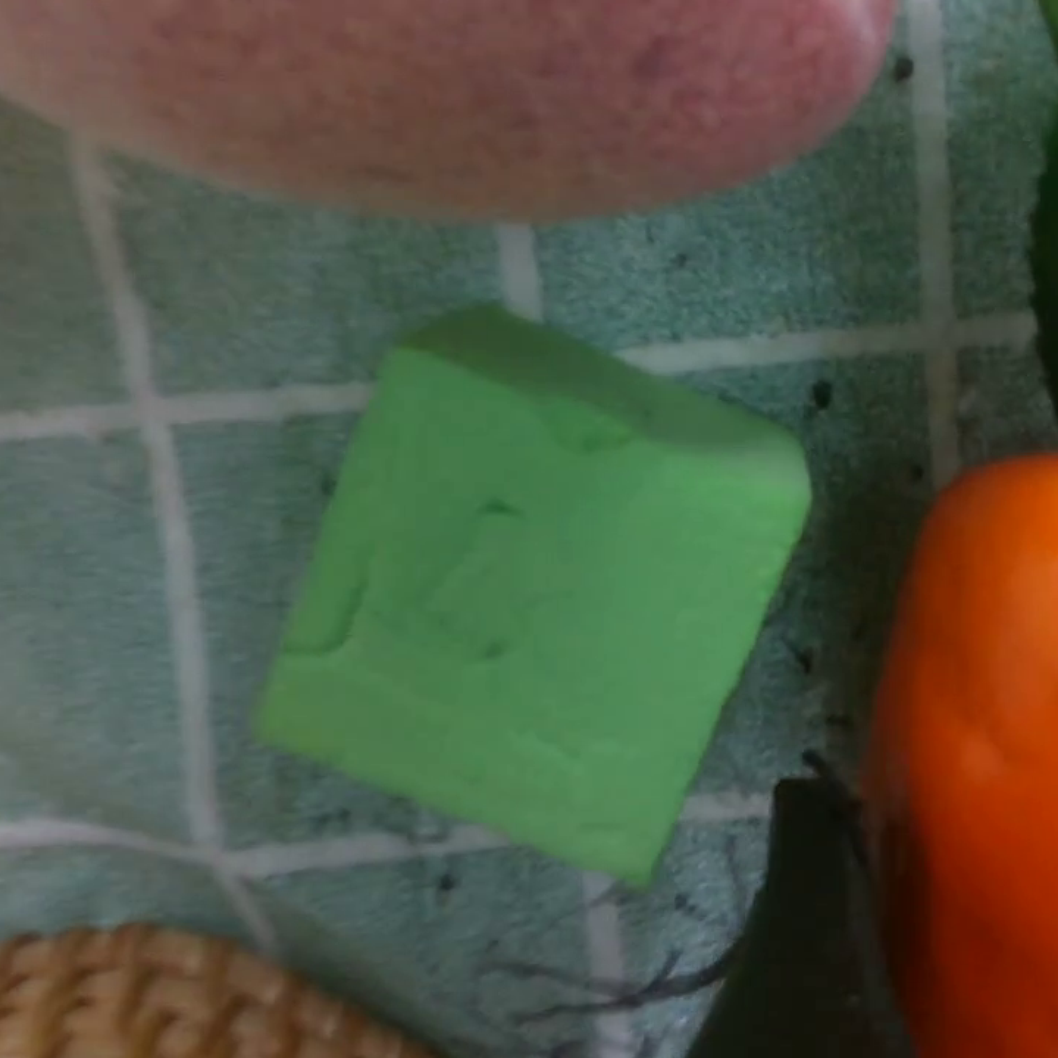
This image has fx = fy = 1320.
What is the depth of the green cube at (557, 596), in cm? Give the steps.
Actual size ≈ 3.4 cm
Edges: (330, 503), (742, 672)
Size in pixels = √((742 − 330)² + (672 − 503)²) = 445 px
Depth = focal length × actual size ÷ size in pixels = 1320 × 3.4 ÷ 445 = 10.1 cm
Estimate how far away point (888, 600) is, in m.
0.133
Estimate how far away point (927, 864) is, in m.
0.107
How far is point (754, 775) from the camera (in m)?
0.139
